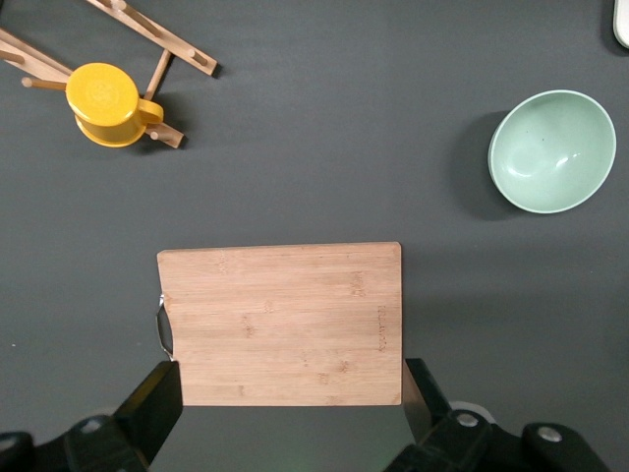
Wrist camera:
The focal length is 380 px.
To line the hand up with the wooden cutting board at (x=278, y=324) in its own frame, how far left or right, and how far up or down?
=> left by 45 mm, then down by 89 mm
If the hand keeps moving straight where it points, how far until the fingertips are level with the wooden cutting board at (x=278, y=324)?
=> ~363 mm
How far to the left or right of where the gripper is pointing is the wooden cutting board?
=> left by 45 mm
